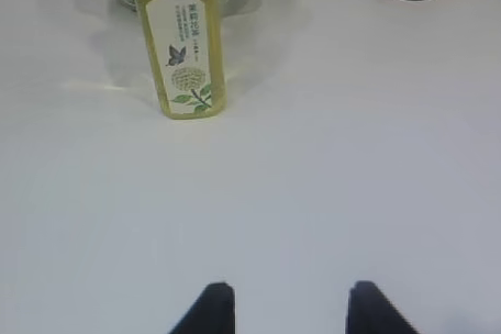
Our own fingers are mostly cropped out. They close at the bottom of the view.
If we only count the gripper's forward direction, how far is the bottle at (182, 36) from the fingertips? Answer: 33.2 cm
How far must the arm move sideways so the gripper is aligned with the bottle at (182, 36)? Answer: left: 8.1 cm
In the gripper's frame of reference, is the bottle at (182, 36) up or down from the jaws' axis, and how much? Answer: up: 2.3 cm
